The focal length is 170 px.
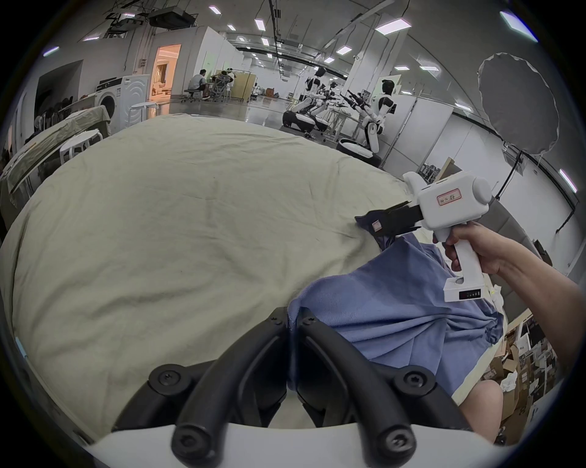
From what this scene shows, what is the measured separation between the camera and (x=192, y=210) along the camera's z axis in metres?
0.237

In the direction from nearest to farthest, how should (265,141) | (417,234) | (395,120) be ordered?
(417,234) < (265,141) < (395,120)

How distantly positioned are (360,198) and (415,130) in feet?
10.548

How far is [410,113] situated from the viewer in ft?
7.530

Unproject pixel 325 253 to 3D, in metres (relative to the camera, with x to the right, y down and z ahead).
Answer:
(0.048, 0.029, 0.258)

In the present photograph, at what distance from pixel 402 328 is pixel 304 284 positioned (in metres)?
0.138

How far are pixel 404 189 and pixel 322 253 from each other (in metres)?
0.895

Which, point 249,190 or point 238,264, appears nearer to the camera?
point 238,264

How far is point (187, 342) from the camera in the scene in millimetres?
119

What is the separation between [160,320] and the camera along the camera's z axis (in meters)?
0.122

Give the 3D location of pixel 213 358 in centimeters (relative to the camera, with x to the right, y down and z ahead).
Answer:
(-7.2, 11.1, 11.8)

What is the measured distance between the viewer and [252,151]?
47.1cm

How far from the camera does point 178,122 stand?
564mm

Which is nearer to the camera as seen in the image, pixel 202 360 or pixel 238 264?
pixel 202 360

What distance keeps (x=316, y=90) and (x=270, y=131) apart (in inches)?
125.97

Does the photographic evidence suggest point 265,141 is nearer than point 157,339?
No

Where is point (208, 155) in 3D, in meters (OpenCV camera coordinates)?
(-0.219, -0.207, 0.386)

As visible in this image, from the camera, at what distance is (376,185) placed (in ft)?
2.108

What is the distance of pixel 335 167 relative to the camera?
614 millimetres

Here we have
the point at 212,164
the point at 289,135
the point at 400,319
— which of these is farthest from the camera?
the point at 289,135

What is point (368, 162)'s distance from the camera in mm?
2329

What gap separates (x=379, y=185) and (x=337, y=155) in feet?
0.894

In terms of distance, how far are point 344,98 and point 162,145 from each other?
2841 millimetres
